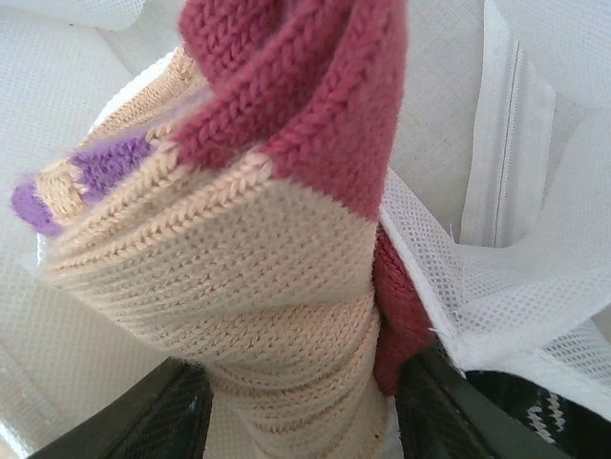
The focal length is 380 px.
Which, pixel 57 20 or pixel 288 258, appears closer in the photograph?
pixel 288 258

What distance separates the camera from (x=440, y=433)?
72 mm

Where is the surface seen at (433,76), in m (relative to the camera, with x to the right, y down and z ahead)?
(0.048, -0.056, 0.138)

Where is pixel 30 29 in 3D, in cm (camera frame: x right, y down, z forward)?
(-11.2, -8.1, 15.2)

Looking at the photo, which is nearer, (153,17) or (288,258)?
(288,258)

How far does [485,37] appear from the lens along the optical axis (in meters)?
0.133

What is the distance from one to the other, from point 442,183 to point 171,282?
116 mm

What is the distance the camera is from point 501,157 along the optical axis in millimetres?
140

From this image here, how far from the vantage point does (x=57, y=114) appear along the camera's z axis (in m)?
0.158

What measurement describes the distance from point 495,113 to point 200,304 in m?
0.128

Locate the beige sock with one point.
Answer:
(239, 258)

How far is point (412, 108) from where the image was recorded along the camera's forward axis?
14.1 centimetres

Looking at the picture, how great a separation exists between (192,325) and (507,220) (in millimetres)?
128

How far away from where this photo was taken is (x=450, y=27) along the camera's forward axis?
0.438ft

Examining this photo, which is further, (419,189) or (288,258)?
(419,189)

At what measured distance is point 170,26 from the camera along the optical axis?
0.483 ft

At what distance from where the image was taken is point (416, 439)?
0.276 feet

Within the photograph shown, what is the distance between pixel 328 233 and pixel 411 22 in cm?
10.9
